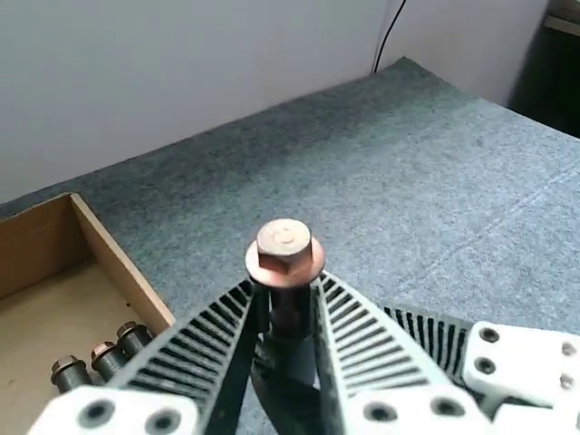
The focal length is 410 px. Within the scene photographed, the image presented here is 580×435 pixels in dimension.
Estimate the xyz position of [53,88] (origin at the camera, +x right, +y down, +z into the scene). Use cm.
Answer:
(-20.3, -10.9, 36.4)

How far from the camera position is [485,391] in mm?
108

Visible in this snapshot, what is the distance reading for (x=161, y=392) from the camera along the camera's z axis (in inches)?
3.17

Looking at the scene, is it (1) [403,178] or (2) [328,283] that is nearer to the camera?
(2) [328,283]

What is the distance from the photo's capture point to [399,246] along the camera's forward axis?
1.155 ft

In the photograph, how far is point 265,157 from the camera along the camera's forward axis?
417mm

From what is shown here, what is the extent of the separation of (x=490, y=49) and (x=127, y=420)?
0.873 m

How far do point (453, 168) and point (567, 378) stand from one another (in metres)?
0.365

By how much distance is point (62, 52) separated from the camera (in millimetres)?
351

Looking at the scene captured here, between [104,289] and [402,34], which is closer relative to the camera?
[104,289]

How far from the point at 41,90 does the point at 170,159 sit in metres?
0.122

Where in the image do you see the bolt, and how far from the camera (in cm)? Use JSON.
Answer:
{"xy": [283, 247], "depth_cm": 10.4}

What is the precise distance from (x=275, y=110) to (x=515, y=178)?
0.888ft

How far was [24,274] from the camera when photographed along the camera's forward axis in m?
0.287

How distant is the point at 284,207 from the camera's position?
36.9cm

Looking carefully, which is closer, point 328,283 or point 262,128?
point 328,283

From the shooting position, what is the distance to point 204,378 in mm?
84

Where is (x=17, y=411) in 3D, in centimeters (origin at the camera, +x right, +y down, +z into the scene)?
(-14.7, 11.0, 22.6)
